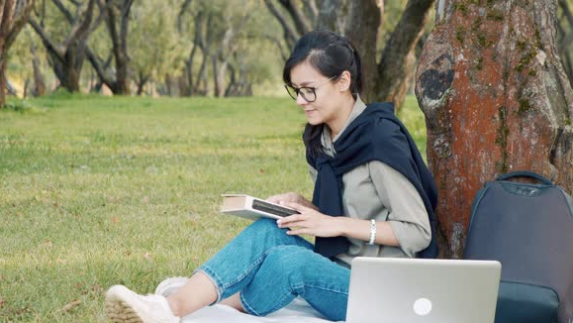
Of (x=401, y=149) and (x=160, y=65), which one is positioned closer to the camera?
(x=401, y=149)

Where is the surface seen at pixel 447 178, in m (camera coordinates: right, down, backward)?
(0.85, 0.09, -4.81)

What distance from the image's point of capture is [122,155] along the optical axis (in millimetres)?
11063

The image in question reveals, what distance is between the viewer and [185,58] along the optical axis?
3802cm

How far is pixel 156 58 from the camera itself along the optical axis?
3519cm

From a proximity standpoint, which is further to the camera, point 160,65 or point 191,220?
point 160,65

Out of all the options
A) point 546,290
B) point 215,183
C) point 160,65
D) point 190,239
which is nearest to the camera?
point 546,290

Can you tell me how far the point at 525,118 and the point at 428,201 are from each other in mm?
870

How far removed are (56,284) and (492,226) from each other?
238 centimetres

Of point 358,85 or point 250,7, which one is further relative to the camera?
point 250,7

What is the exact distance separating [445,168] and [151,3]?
100 feet

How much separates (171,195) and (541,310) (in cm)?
474

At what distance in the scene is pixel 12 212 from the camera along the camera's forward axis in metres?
7.12

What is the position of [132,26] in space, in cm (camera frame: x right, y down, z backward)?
(-581, -508, -3442)

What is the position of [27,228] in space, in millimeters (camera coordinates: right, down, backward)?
(-1850, 477, -6533)

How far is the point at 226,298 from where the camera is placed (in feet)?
14.5

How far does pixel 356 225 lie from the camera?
13.3 feet

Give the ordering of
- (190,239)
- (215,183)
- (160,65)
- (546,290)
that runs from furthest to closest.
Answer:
1. (160,65)
2. (215,183)
3. (190,239)
4. (546,290)

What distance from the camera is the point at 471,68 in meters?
4.70

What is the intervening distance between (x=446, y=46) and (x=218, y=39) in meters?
36.8

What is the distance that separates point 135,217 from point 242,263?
319cm

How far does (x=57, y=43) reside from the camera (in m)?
34.1

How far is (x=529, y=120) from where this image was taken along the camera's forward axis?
4619 mm
